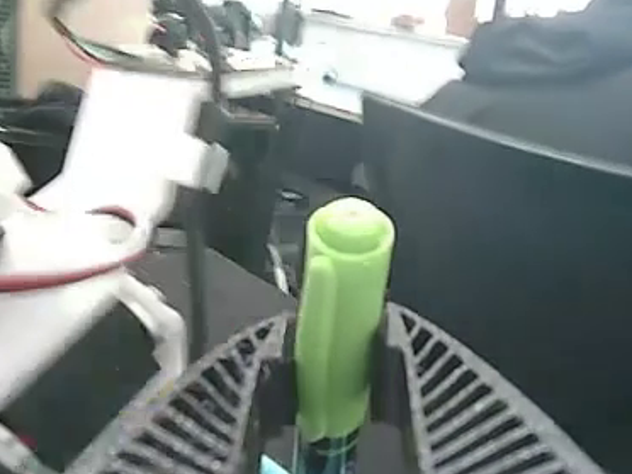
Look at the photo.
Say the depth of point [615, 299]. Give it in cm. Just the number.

64.0

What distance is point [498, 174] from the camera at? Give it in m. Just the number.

0.665

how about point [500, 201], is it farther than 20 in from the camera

yep

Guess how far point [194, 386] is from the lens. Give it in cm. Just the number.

10.9

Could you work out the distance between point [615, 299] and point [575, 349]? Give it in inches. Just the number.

2.6

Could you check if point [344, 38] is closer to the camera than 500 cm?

yep

